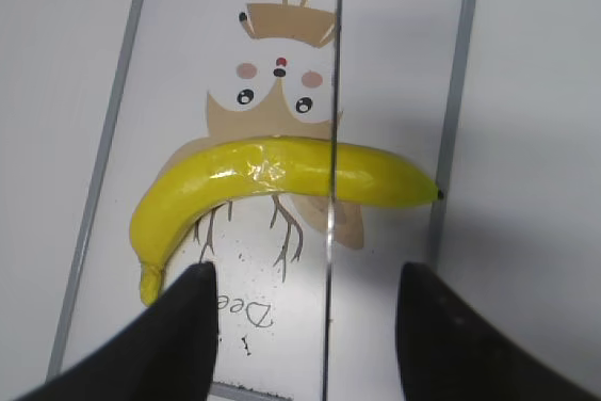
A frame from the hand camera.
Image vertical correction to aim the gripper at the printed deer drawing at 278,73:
Up
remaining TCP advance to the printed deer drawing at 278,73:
221 millimetres
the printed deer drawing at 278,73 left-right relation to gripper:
Left
